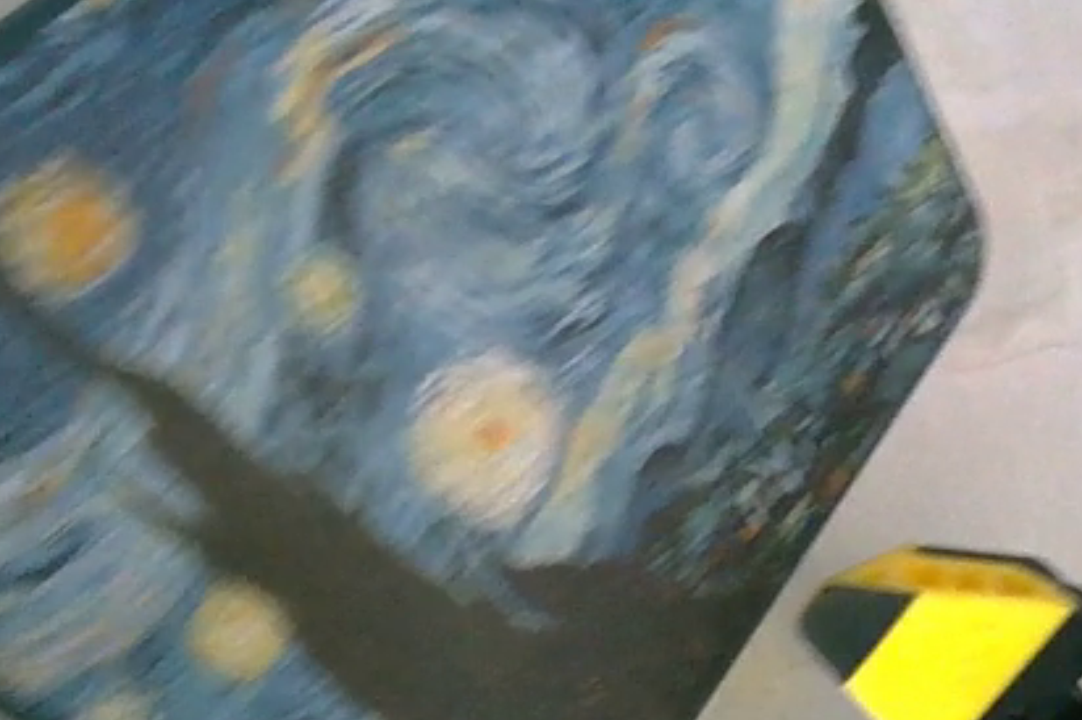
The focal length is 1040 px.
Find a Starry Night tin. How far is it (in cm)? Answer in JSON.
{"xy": [408, 363], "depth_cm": 13.0}
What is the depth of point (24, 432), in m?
0.103
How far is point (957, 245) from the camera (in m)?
0.202
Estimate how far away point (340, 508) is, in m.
0.125
